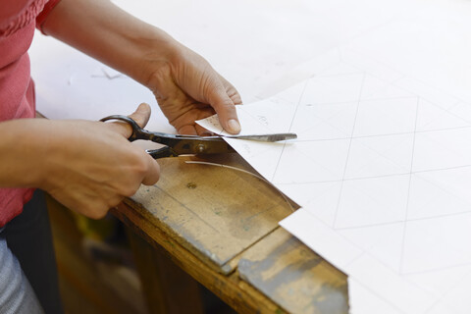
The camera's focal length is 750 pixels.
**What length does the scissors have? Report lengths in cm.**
22.2 centimeters.

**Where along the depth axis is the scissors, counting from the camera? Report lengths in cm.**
84.3 centimeters.

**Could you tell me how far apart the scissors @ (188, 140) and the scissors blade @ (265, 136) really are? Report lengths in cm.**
8.7 centimeters.

